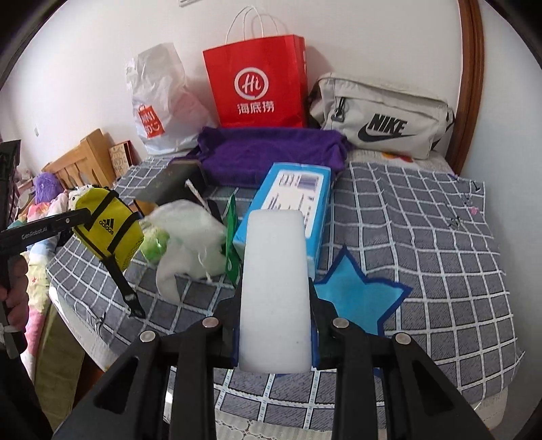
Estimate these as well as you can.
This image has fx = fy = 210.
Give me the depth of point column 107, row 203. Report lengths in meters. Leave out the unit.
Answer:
0.200
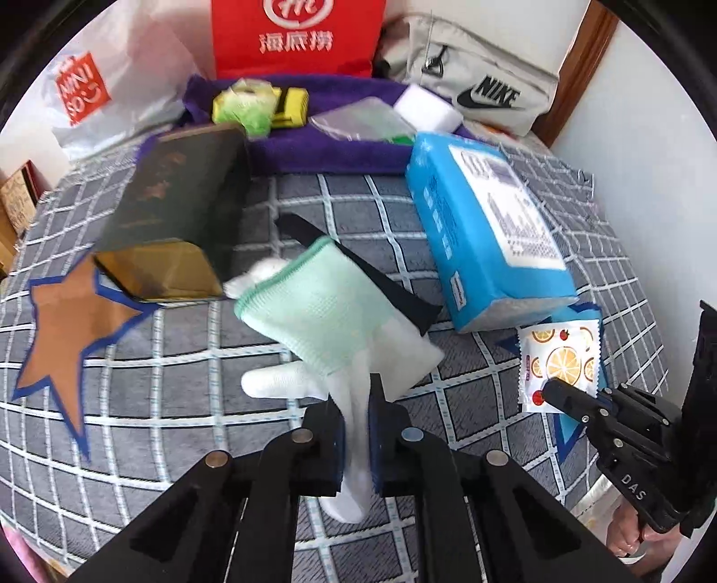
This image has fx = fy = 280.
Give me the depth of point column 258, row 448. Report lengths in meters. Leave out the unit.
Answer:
0.129
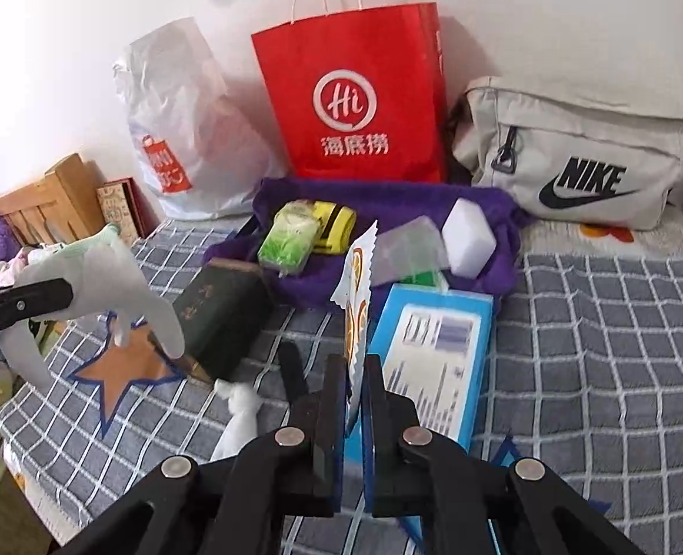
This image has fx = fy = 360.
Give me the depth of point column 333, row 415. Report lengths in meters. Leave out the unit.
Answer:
0.080
